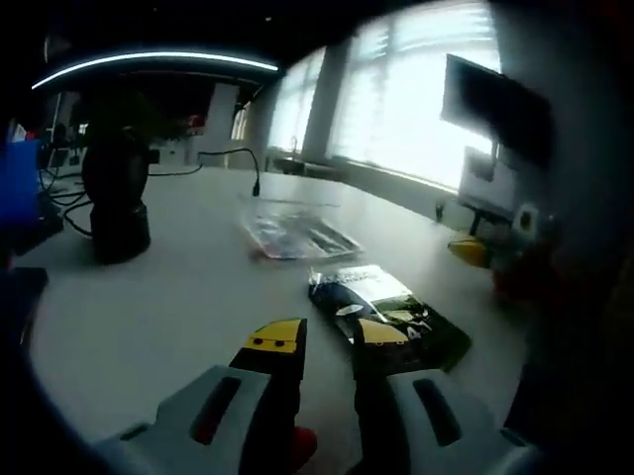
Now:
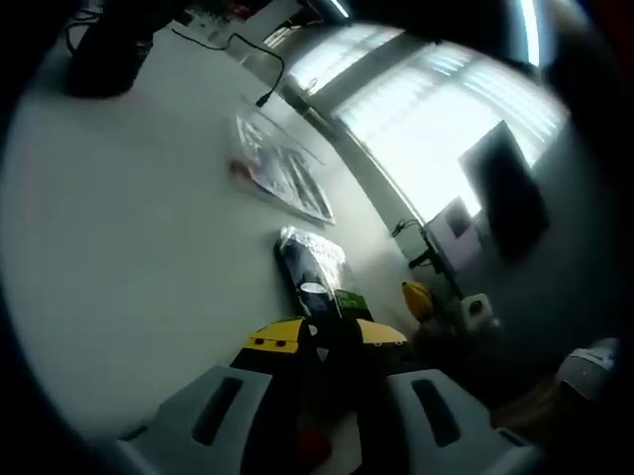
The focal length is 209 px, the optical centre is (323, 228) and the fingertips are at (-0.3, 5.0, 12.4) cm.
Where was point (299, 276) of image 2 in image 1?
[334, 307]
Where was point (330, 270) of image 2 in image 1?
[364, 288]
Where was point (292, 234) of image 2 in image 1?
[320, 278]
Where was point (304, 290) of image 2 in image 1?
[340, 315]
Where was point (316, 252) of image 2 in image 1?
[346, 282]
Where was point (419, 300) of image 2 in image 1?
[472, 249]
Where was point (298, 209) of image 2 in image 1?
[322, 257]
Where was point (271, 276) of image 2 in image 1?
[314, 318]
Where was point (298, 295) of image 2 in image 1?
[339, 321]
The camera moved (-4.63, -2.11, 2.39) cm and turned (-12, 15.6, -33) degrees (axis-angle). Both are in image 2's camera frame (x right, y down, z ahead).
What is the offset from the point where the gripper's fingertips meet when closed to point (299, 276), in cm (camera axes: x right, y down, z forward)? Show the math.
In image 1: (334, 307)
Lens distortion: small
With the camera's turn undone = (334, 307) rotated by (12, -15.6, 33) degrees = (247, 242)
Disparity in x = 247 - 299 = -52 px
Pixels from centre = 247 - 323 = -76 px
Depth = (focal length · move right - pixels from centre · move ahead) / disparity = (209 · (-4.63) - (-76) · 2.39) / (-52) = (-967.67 - (-181.64)) / (-52) = -786.03 / (-52) = 15.1 cm
Right of the camera = (x - centre x) · depth / focal length = (299 - 323) · 15.1 / 209 = -1.7 cm
Down from the camera = (y - centre y) · depth / focal length = (276 - 228) · 15.1 / 209 = 3.5 cm
From the fingertips = (right, down, depth) - fingertips = (-1.7, 3.5, 15.1) - (-0.3, 5.0, 12.4) = (-1.4, -1.5, 2.7) cm
Would the fingertips close on that exact spot? no
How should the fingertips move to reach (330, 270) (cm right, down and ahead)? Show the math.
In image 1: (364, 288)
Lens distortion: small
With the camera's turn undone = (364, 288) rotated by (12, -15.6, 33) degrees = (283, 241)
Disparity in x = 283 - 330 = -47 px
Pixels from centre = 283 - 323 = -40 px
Depth = (focal length · move right - pixels from centre · move ahead) / disparity = (209 · (-4.63) - (-40) · 2.39) / (-47) = (-967.67 - (-95.6)) / (-47) = -872.07 / (-47) = 18.6 cm
Right of the camera = (x - centre x) · depth / focal length = (330 - 323) · 18.6 / 209 = 0.6 cm
Down from the camera = (y - centre y) · depth / focal length = (270 - 228) · 18.6 / 209 = 3.7 cm
From the fingertips = (right, down, depth) - fingertips = (0.6, 3.7, 18.6) - (-0.3, 5.0, 12.4) = (0.9, -1.3, 6.2) cm
Would the fingertips close on that exact spot? no
